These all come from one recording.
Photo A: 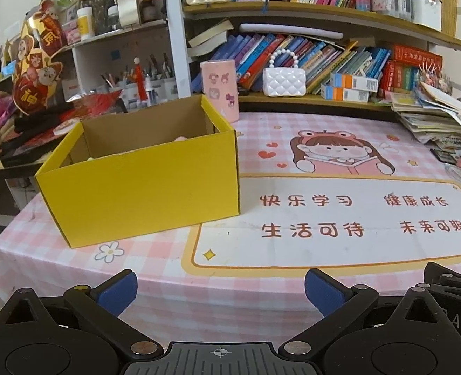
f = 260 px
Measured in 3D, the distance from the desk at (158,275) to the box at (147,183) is 102 mm.
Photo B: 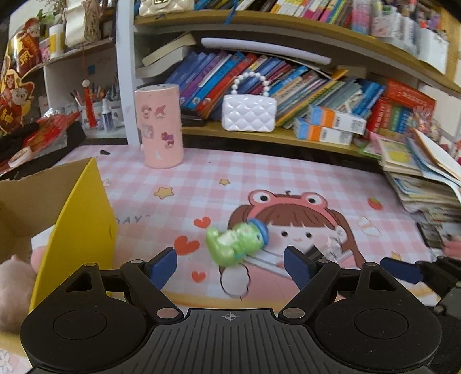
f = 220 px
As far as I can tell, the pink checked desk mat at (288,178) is 414 mm from the camera.
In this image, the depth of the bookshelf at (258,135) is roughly 482 mm.
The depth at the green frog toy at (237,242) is 234 mm.
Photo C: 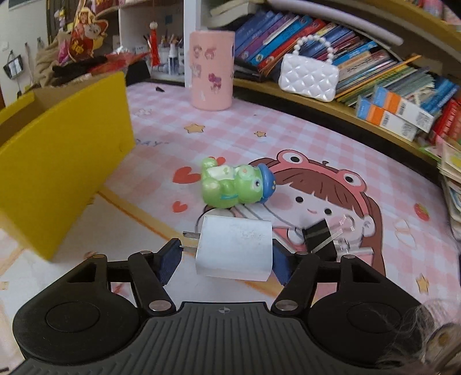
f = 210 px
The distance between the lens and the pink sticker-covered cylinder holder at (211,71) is 351 mm.
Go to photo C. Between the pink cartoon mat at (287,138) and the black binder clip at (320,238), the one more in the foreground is the black binder clip.
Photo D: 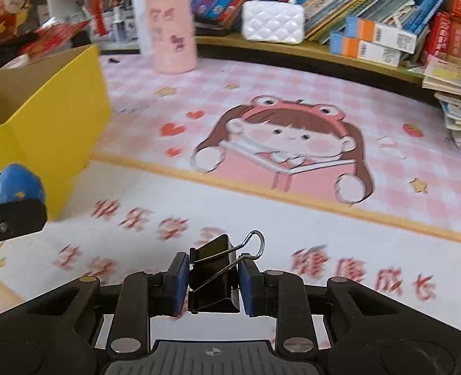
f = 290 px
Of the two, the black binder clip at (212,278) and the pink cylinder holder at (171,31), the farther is the pink cylinder holder.
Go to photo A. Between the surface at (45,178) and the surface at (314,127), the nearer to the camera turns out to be the surface at (45,178).
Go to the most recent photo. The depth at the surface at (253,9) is 503 mm.
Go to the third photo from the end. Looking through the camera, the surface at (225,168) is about 432 mm away.
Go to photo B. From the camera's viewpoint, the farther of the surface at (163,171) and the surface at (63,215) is the surface at (163,171).
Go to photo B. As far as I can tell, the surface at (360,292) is 64 mm from the camera.
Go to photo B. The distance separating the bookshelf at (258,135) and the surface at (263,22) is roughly 274 mm.
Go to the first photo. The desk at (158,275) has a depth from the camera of 265 mm.
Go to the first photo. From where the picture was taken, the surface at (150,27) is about 732 mm away.
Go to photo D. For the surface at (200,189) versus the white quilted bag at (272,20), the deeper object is the white quilted bag at (272,20).
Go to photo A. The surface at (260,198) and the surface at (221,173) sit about 96 mm from each other.
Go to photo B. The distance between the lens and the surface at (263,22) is 351 mm.
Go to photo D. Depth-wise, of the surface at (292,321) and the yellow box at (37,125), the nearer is the surface at (292,321).
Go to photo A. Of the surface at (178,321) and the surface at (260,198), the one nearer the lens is the surface at (178,321).
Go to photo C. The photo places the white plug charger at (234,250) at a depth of 124 mm.
